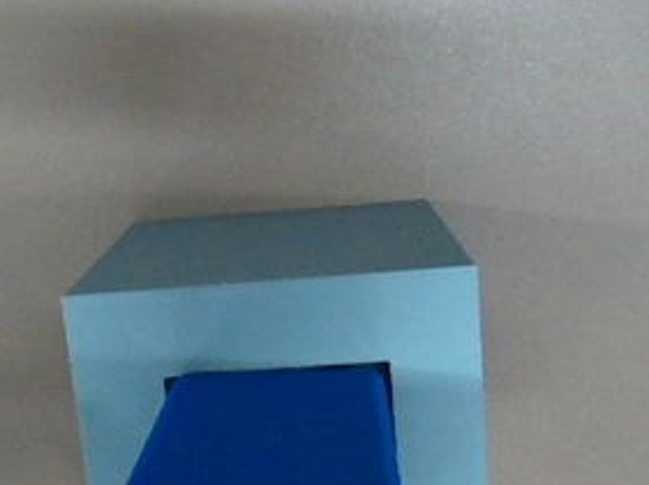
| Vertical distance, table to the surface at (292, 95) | 0 mm |
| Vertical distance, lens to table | 264 mm |
